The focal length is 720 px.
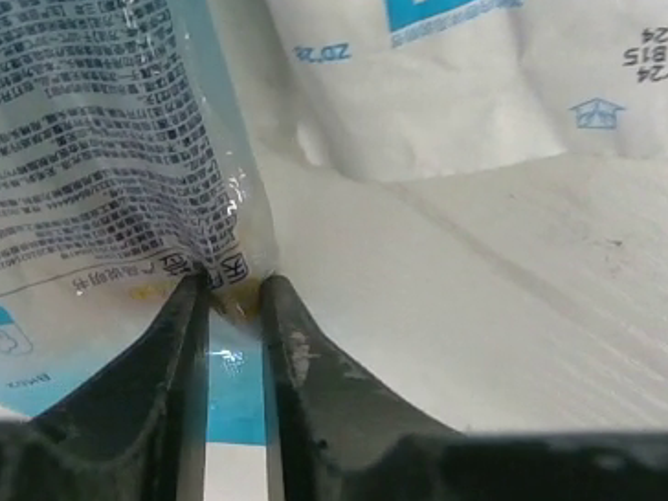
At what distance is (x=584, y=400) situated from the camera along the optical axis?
164 mm

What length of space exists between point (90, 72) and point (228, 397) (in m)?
0.080

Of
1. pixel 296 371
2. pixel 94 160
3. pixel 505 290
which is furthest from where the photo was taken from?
pixel 505 290

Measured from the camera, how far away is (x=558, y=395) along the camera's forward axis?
164 mm

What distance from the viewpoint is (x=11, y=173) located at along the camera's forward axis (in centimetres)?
12.4

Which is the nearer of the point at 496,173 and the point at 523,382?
the point at 496,173

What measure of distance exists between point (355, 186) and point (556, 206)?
36 millimetres

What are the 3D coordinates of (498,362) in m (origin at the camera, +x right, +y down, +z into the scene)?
(0.034, 0.023, 0.159)

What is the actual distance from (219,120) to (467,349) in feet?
0.239

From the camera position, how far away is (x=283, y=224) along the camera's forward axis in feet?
0.463

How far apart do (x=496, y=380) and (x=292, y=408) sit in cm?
8.9

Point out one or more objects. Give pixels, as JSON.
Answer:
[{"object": "crinkly blue film packet", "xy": [15, 32]}]

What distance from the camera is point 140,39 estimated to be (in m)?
0.110

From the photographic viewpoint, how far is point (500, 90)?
0.342 ft

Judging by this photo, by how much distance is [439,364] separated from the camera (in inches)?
6.33

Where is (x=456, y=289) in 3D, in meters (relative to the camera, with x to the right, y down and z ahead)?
(0.024, 0.007, 0.148)

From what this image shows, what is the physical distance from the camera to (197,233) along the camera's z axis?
0.134 m

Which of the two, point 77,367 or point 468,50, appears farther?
point 77,367
